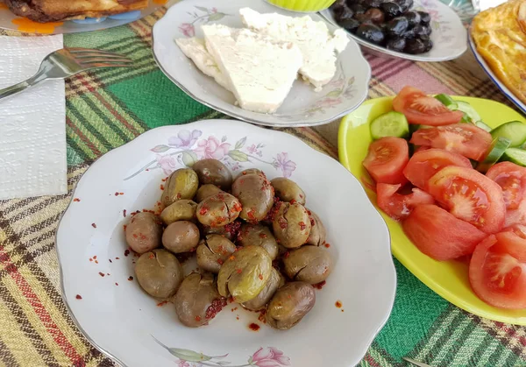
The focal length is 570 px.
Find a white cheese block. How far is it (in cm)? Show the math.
Position in the image: (304, 40)
Opposite edges: (243, 8), (335, 61)
Size in the image = sqrt((335 - 243)**2 + (61 - 8)**2) = 106 px
Real size ~ 8.2 cm
Depth = focal length * real size / size in the image = 570 * 8.2 / 106 = 44.1 cm
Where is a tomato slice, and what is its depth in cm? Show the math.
Position in the image: (456, 139)
Opposite edges: (413, 134), (490, 144)
Size in the image = sqrt((490 - 413)**2 + (144 - 134)**2) = 78 px
Real size ~ 5.2 cm
Depth = focal length * real size / size in the image = 570 * 5.2 / 78 = 38.0 cm
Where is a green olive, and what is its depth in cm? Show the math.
Position in the image: (245, 273)
Opposite edges: (223, 296), (265, 250)
Size in the image = sqrt((265 - 223)**2 + (296 - 250)**2) = 62 px
Real size ~ 3.0 cm
Depth = focal length * real size / size in the image = 570 * 3.0 / 62 = 27.6 cm
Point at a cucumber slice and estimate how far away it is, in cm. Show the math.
Position in the image: (389, 126)
Opposite edges: (369, 128), (408, 123)
Size in the image = sqrt((408 - 369)**2 + (128 - 123)**2) = 39 px
Real size ~ 2.7 cm
Depth = focal length * real size / size in the image = 570 * 2.7 / 39 = 39.5 cm
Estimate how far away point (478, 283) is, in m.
0.330
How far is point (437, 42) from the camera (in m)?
0.512
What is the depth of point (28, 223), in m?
0.313
